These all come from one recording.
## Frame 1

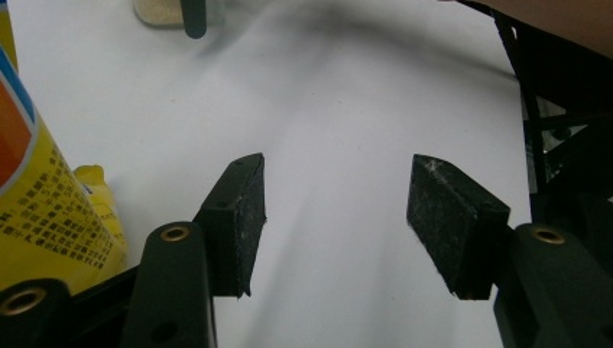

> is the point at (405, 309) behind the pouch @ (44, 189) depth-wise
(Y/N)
Y
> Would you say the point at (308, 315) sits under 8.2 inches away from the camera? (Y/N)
Y
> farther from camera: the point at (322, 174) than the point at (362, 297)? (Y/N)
Y
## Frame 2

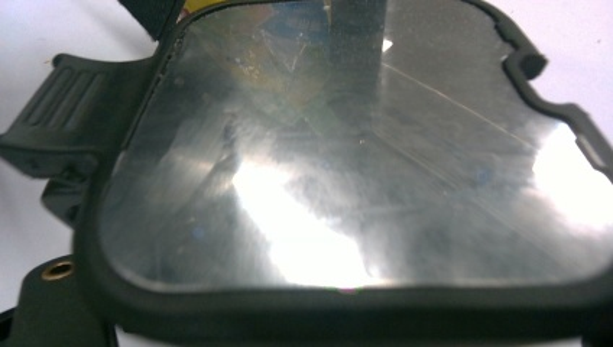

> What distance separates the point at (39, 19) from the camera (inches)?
9.8 inches
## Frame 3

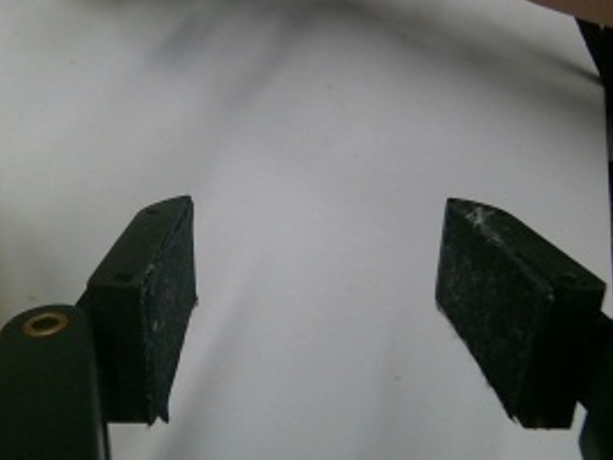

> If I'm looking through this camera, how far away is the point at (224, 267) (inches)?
7.3 inches
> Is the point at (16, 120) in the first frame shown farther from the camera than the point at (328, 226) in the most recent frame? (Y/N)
N
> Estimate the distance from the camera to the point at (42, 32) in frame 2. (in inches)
9.3 inches
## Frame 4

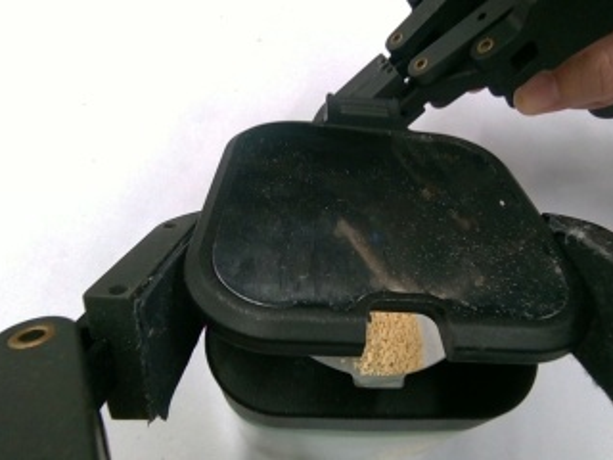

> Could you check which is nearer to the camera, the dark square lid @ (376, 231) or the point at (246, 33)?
the dark square lid @ (376, 231)
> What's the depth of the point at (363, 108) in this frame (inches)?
5.2 inches
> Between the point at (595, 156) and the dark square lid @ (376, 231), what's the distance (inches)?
9.2 inches
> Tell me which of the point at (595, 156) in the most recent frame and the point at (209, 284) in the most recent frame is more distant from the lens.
the point at (595, 156) in the most recent frame
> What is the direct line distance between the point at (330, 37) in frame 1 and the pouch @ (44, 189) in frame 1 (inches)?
10.6 inches
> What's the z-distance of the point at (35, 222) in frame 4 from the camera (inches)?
7.9 inches
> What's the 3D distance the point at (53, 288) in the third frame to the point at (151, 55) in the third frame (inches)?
4.9 inches
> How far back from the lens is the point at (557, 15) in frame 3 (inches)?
15.1 inches
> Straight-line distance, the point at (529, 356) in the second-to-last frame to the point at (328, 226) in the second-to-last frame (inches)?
5.5 inches
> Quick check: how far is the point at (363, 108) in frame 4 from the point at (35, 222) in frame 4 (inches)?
6.4 inches
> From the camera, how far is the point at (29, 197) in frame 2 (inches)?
5.9 inches
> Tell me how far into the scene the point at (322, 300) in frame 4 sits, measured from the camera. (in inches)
2.8 inches
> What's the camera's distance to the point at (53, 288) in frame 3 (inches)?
6.3 inches
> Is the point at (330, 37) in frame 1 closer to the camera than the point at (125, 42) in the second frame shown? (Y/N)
N
